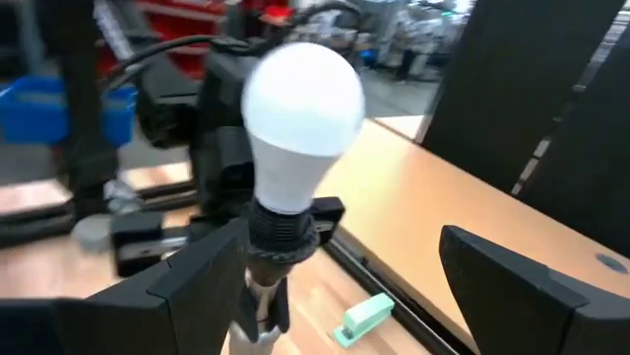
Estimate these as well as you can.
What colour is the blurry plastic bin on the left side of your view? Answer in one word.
Blue

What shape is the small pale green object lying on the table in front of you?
A small rectangular block

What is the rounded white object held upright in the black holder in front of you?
A light bulb

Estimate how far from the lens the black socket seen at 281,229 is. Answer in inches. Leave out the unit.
7.1

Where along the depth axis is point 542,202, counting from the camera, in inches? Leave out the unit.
42.4

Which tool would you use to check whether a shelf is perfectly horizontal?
A spirit level

